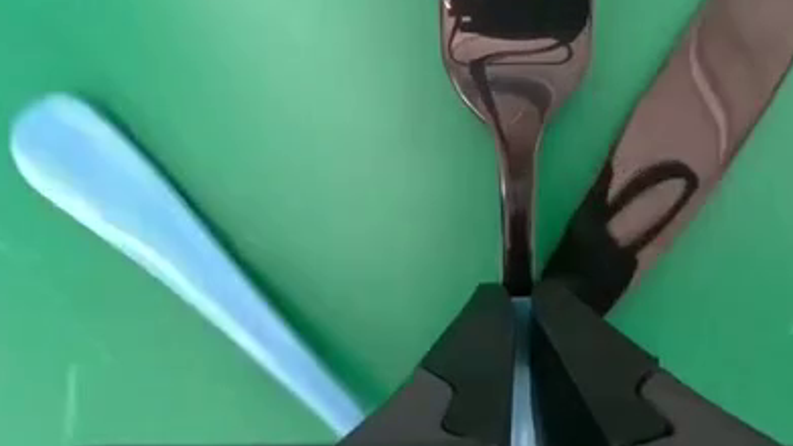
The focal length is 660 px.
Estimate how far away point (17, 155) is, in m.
0.123
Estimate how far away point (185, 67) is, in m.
0.126
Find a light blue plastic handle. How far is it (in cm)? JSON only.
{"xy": [82, 165], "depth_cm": 12.2}
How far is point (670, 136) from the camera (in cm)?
11.4
